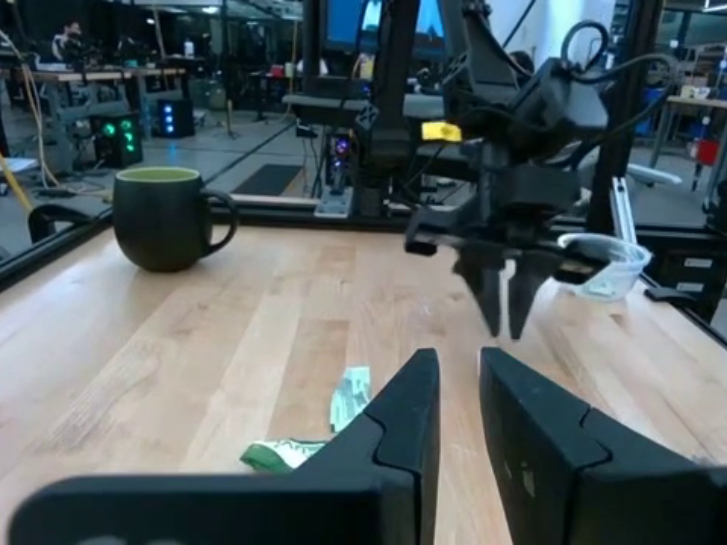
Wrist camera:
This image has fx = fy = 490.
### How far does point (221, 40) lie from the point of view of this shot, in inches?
Around 181.3 in.

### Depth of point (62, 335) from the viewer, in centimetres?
44.7 cm.

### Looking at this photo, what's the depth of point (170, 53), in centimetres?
Depth: 455.8 cm.

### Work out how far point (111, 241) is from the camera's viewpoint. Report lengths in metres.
About 0.659 m from the camera.

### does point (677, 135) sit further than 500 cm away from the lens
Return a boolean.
false

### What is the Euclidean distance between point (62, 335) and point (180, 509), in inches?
It's about 18.9 in.

